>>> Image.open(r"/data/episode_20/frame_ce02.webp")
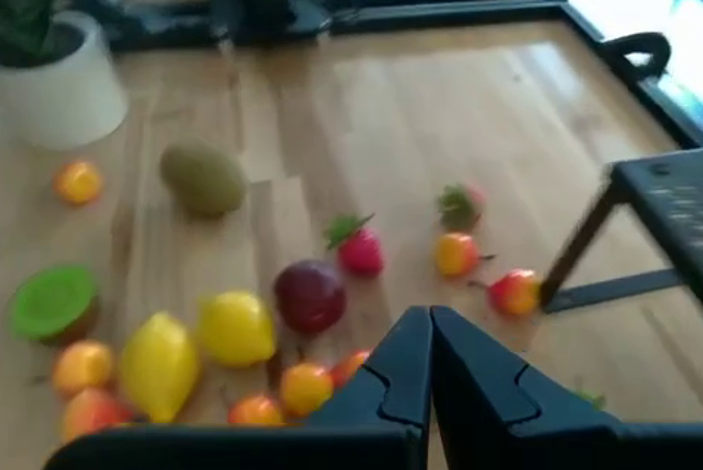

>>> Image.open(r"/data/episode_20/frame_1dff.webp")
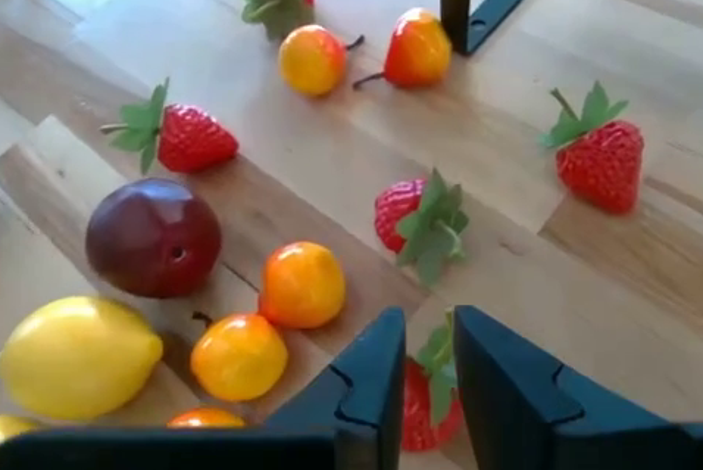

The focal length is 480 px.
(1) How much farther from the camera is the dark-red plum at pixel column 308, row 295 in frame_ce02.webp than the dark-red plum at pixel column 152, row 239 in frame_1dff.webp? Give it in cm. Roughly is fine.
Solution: 12
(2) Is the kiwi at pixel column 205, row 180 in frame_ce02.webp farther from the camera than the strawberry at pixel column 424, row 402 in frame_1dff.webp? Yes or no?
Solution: Yes.
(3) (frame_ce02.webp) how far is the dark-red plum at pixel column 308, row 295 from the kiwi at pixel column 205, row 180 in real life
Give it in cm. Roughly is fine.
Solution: 13
